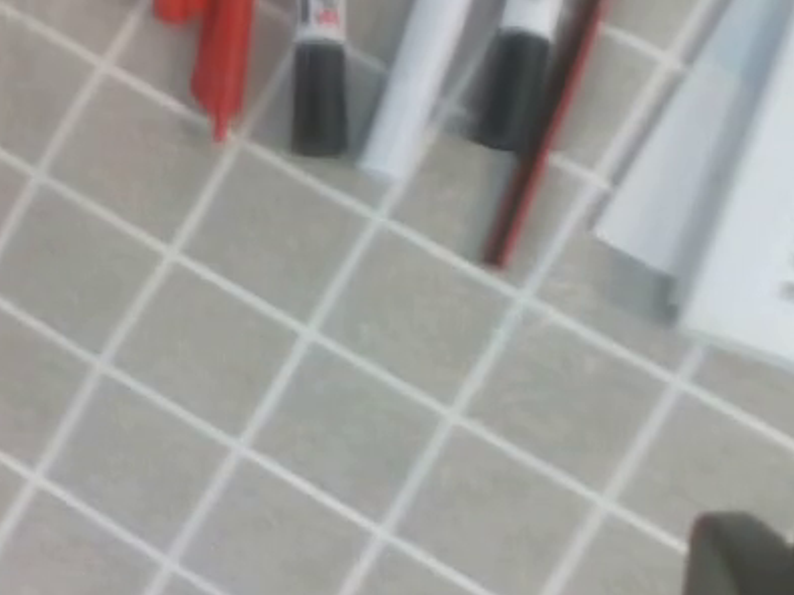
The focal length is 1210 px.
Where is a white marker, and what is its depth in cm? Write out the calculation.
Position in the image: (415, 79)
Edge pixels: (413, 10), (462, 28)
Apparent size = sqrt((462 - 413)^2 + (28 - 10)^2) = 52 px
Real size: about 1.5 cm
Distance = focal length * real size / apparent size = 1210 * 1.5 / 52 = 34.9 cm
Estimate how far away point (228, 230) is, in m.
0.359
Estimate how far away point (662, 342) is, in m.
0.341
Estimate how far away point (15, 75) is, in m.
0.372
